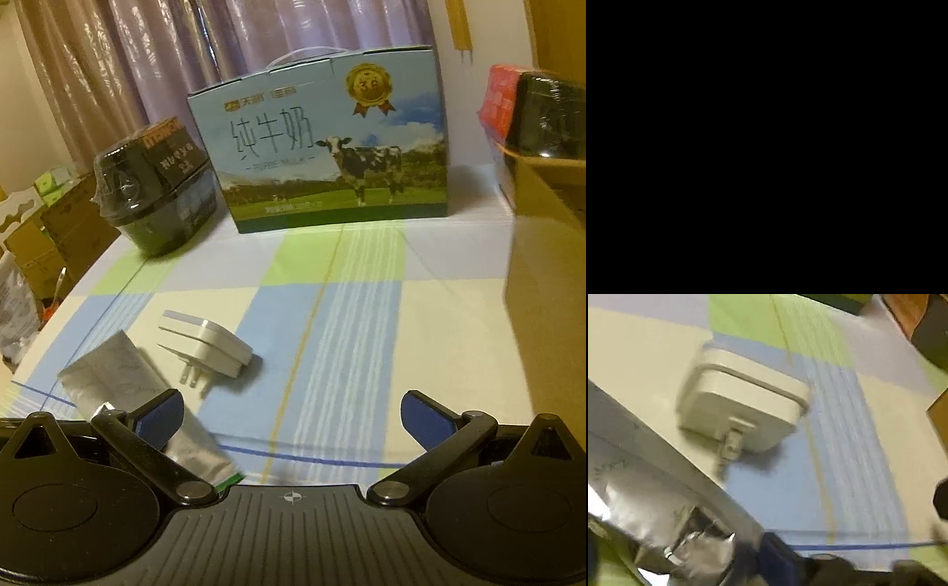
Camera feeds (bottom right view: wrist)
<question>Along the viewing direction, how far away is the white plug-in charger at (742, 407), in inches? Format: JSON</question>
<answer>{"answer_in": 7.9}</answer>
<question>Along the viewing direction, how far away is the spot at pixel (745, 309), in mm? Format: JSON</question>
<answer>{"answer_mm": 351}</answer>
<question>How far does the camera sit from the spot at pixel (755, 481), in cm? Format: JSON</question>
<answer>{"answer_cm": 24.3}</answer>
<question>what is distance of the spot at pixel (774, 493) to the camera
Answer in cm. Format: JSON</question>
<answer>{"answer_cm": 24.4}</answer>
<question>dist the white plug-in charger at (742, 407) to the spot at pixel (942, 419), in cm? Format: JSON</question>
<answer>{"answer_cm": 28.5}</answer>
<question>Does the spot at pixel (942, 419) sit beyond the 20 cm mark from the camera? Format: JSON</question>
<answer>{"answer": true}</answer>
